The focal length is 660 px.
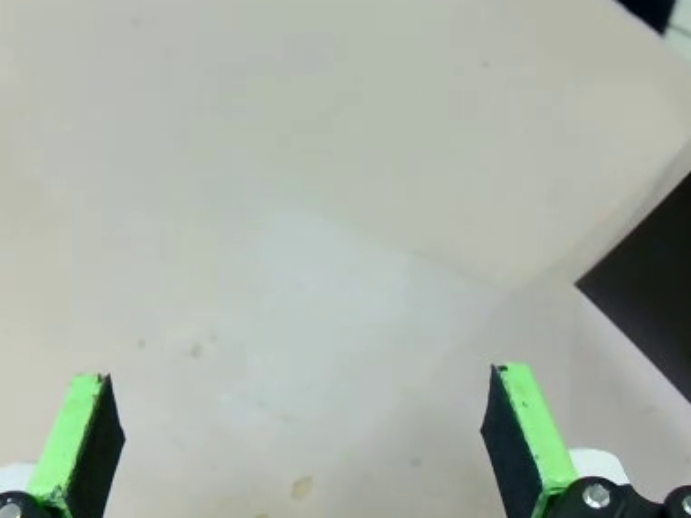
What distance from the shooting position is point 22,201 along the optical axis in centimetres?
32.0

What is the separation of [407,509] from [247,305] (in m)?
0.118

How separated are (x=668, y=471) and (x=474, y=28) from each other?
0.252 metres

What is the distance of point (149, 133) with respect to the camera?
1.085 ft

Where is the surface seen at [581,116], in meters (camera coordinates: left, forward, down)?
(-0.126, 0.331, -0.073)

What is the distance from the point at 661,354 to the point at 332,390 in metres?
0.152

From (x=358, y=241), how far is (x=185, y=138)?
0.343 feet

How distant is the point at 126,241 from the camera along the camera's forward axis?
0.313 meters

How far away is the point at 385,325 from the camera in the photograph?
300 millimetres

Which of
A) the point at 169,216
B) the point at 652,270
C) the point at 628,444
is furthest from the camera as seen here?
the point at 169,216

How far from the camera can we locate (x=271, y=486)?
0.279m

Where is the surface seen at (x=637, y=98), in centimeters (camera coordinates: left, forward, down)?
(-16.3, 33.4, -8.6)

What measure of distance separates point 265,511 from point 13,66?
0.288 m

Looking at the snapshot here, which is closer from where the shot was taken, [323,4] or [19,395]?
[19,395]

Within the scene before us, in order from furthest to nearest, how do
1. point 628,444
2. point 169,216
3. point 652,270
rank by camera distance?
point 169,216, point 628,444, point 652,270

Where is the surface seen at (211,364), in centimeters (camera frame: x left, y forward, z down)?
(6.1, 29.5, 4.9)

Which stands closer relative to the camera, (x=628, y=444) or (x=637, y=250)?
(x=637, y=250)

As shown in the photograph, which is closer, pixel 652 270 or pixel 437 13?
pixel 652 270

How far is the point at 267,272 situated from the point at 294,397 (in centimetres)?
6.0

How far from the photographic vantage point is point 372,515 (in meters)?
0.275

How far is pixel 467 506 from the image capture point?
27.6cm

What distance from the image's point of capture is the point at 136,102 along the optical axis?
33.6 cm

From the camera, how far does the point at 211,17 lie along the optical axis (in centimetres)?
35.2
